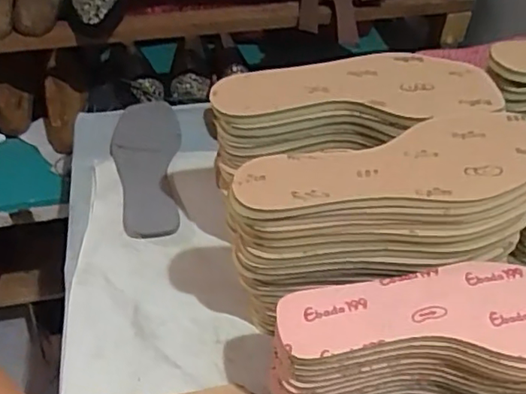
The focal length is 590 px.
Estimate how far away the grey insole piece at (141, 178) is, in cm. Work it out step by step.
Edge pixels: (146, 102), (146, 239)
Physical span ≈ 17.1 cm
Span in pixels = 239 − 102 = 137 px
Distance = focal length × physical span ÷ span in pixels = 590 × 17.1 ÷ 137 = 73.6 cm
